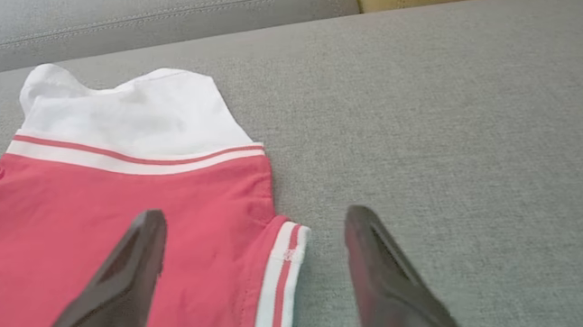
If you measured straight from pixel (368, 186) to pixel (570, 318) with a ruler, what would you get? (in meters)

0.100 meters.

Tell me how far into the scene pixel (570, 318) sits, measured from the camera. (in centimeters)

17.8 centimeters.

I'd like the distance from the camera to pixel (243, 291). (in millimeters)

188 millimeters.

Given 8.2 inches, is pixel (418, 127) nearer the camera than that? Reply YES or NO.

NO.

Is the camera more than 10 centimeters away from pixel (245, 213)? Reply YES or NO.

YES.

